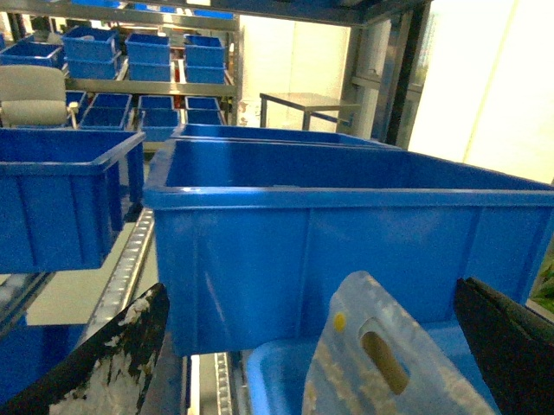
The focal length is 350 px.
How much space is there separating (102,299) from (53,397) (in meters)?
0.48

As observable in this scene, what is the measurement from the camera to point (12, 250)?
511 millimetres

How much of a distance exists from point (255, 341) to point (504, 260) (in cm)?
30.2

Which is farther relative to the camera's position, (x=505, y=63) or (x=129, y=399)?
(x=505, y=63)

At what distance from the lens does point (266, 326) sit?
13.71 inches

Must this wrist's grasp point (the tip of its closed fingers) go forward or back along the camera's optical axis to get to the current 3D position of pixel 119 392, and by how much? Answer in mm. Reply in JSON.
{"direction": "back", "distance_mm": 26}

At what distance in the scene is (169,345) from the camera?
0.35 meters

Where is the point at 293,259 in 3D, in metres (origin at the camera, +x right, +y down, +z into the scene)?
(0.008, 0.044, 0.327)

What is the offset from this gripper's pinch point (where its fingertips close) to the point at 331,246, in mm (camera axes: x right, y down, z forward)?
(36, 10, 232)

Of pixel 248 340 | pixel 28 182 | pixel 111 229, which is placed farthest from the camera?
pixel 111 229

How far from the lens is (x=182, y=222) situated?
28.8cm

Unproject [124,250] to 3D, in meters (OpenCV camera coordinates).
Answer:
(-0.292, 0.068, 0.633)

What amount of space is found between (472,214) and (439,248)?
0.05 m

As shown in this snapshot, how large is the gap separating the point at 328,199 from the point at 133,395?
0.808 ft

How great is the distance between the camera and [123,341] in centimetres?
7.5

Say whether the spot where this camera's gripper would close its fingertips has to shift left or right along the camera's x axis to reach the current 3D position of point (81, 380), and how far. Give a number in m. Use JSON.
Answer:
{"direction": "left", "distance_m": 0.046}

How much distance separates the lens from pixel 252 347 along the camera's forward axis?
35.4 centimetres

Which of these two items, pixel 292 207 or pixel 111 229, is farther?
pixel 111 229

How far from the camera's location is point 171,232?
11.38 inches

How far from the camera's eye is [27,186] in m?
0.48

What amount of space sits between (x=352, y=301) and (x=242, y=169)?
1.469 feet

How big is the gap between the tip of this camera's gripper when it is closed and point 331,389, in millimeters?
164

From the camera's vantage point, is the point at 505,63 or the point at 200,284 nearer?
the point at 200,284

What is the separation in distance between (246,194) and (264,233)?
0.140 ft

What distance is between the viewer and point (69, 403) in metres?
0.06

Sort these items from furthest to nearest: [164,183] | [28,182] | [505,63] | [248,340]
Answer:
[505,63] → [28,182] → [248,340] → [164,183]

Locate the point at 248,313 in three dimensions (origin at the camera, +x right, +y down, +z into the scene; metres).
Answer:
(-0.035, 0.098, 0.337)
